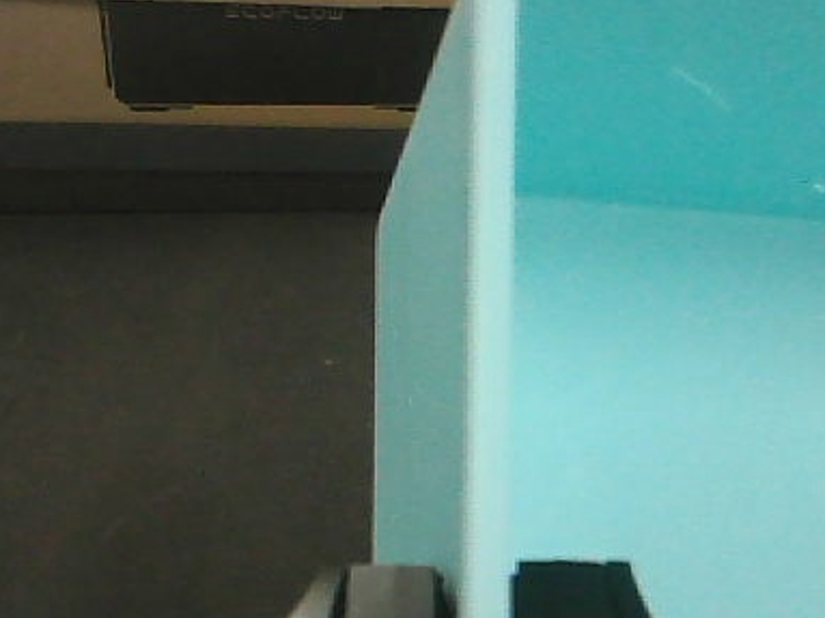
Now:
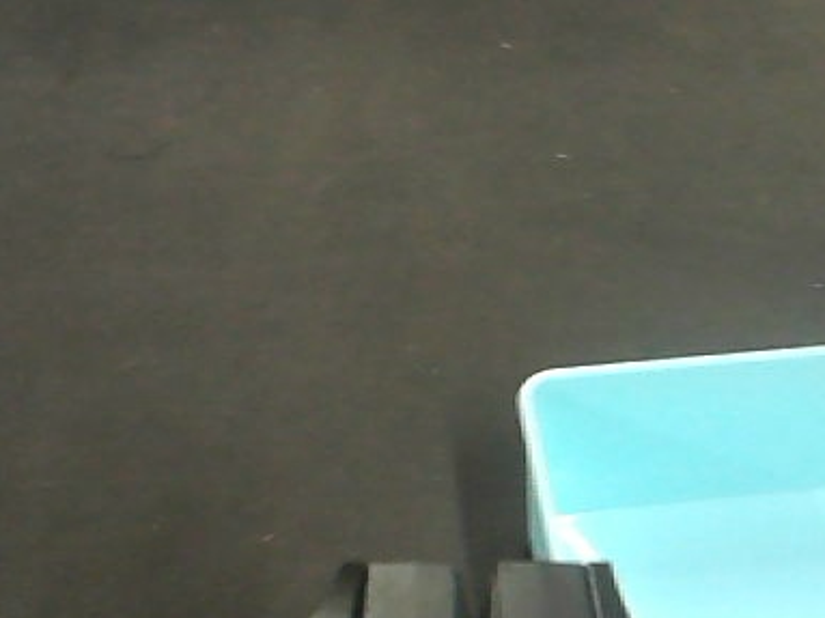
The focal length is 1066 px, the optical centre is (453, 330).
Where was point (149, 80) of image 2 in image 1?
out of view
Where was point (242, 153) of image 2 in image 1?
[30, 491]
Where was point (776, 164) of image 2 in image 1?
hidden
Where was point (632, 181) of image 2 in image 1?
hidden
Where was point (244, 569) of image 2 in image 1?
out of view
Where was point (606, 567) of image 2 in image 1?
on the gripper
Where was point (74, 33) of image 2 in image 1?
out of view
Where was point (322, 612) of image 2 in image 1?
on the gripper
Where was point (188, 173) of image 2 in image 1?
out of view
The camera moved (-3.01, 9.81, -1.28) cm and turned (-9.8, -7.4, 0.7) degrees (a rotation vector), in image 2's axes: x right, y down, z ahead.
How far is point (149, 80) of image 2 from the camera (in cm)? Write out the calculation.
In image 1: out of view, so can't triangulate
Estimated depth: about 72.4 cm
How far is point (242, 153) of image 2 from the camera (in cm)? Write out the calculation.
In image 1: (30, 491)
Lens distortion: small
With the camera's turn undone = (30, 491) rotated by (9.8, 7.4, -0.7) degrees = (187, 309)
Disparity in y = 309 - 153 = 156 px
Pixels from centre = 309 - 330 = -21 px
Depth = (focal length * move down - pixels from centre * move ahead) / disparity = (1066 * 9.81 - (-21) * (-1.28)) / 156 = (10457.46 - 26.88) / 156 = 10430.58 / 156 = 66.9 cm
